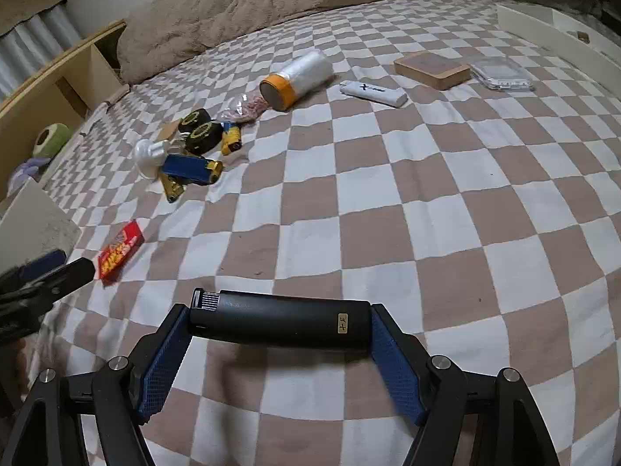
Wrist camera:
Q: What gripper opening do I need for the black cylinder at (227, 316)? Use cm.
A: approx. 2.1 cm
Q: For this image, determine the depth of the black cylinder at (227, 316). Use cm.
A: approx. 10.7 cm
